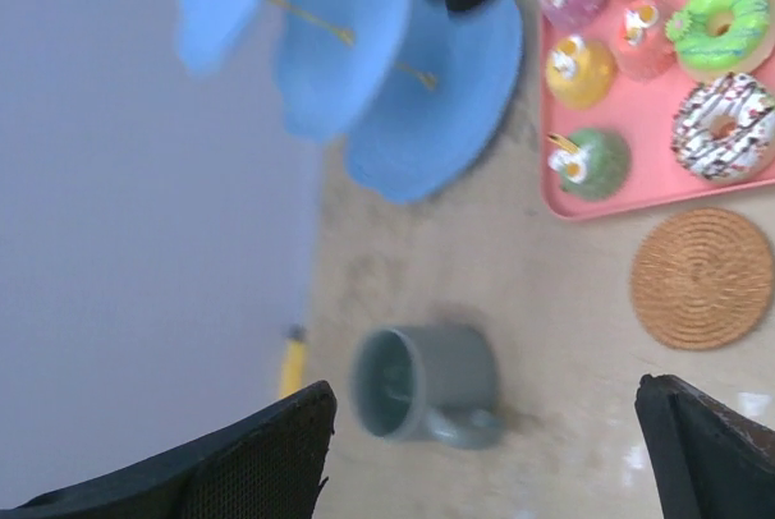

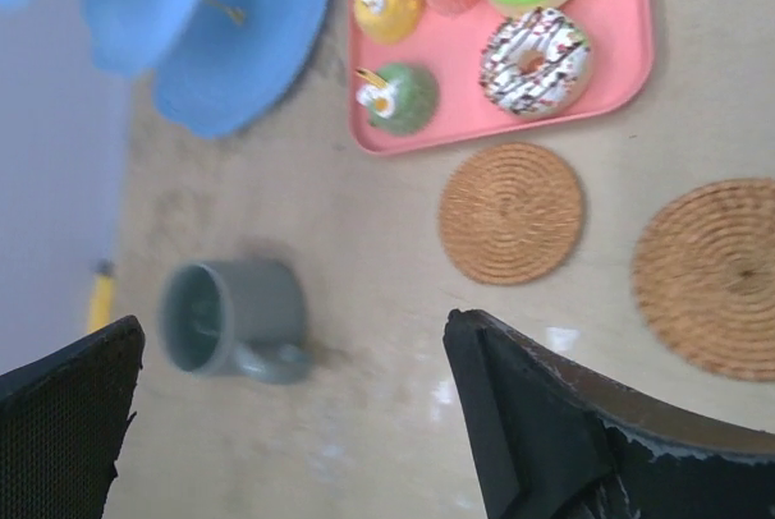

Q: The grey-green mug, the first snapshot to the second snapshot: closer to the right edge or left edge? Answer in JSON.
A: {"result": "left edge"}
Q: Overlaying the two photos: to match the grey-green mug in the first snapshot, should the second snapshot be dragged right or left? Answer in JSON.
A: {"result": "right"}
